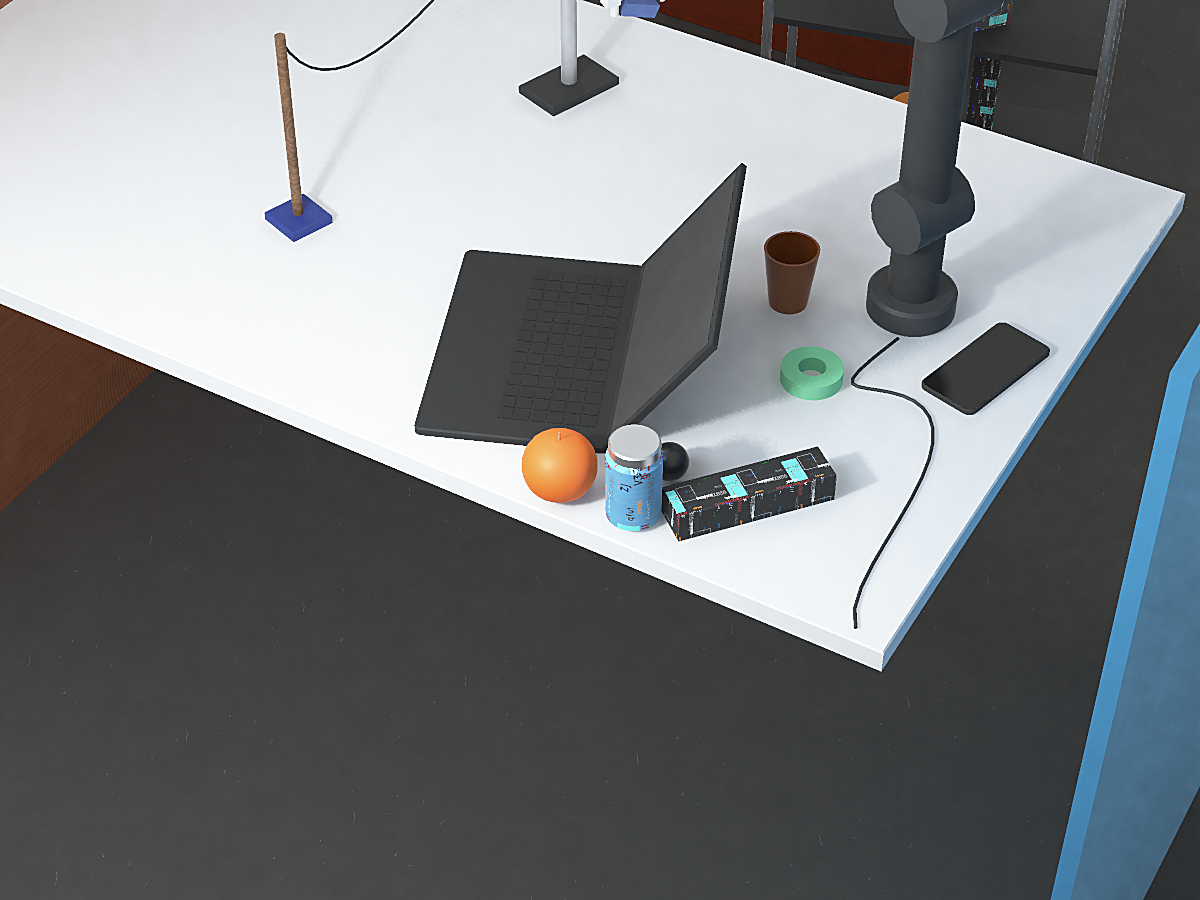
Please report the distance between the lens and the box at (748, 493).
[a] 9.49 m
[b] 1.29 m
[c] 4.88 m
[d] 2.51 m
[d] 2.51 m
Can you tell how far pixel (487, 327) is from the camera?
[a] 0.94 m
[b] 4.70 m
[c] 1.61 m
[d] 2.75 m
[d] 2.75 m
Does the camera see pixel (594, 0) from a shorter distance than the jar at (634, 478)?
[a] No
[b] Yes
[a] No
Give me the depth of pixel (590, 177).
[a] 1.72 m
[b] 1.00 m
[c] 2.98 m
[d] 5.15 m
[c] 2.98 m
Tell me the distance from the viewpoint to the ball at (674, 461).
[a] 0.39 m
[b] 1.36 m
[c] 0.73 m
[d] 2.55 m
[d] 2.55 m
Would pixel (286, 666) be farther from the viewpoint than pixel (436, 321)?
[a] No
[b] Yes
[b] Yes
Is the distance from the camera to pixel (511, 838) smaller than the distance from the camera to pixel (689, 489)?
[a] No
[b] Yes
[a] No
